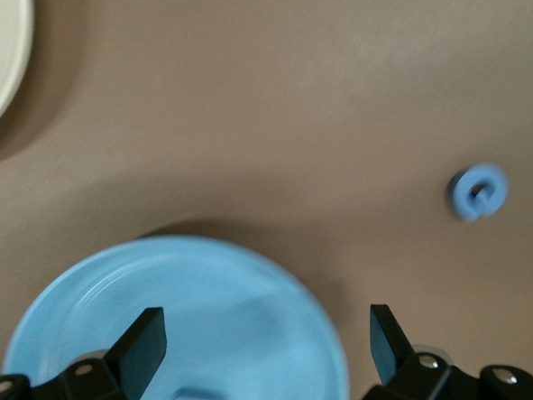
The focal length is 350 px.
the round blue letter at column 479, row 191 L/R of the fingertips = right
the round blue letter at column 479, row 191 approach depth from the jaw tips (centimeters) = 6
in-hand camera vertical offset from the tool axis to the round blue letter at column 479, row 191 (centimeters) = up 5
